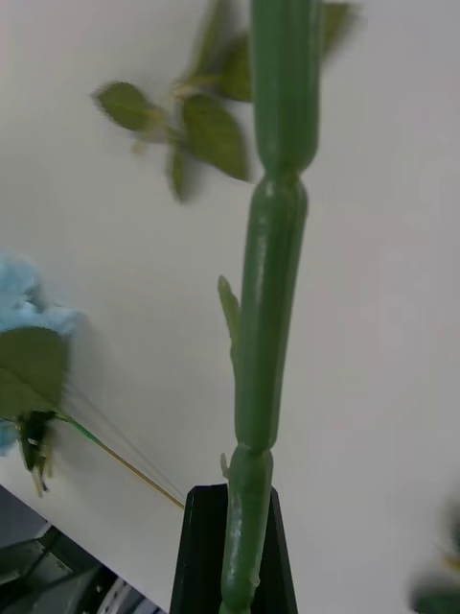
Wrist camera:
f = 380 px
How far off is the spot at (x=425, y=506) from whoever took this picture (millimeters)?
216 millimeters.
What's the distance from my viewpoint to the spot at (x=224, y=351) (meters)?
0.265 meters.
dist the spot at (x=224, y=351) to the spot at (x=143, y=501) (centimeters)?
18.0 centimeters.
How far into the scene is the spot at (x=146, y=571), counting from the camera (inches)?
14.1 inches.
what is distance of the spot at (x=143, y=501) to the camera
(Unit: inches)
13.4 inches.
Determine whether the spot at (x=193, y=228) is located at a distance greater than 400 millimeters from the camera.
No.
